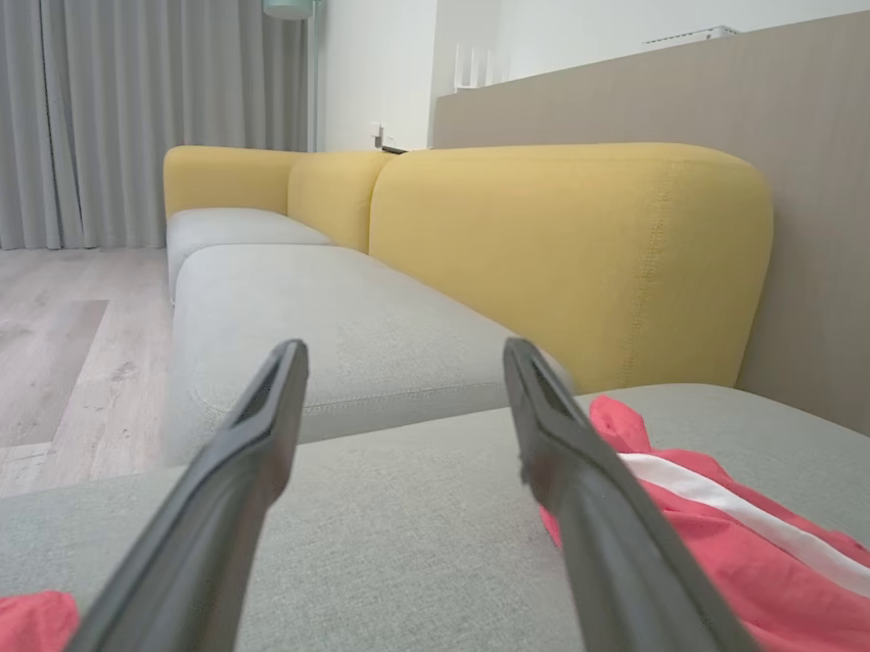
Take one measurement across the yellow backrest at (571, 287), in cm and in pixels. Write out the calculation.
Physical span: about 44.3 cm
Opposite edges: (568, 145), (574, 382)
Apparent span = sqrt((574 - 568)^2 + (382 - 145)^2) = 237 px
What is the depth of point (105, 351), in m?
1.562
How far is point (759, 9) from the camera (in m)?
1.078
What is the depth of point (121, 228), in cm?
322.8
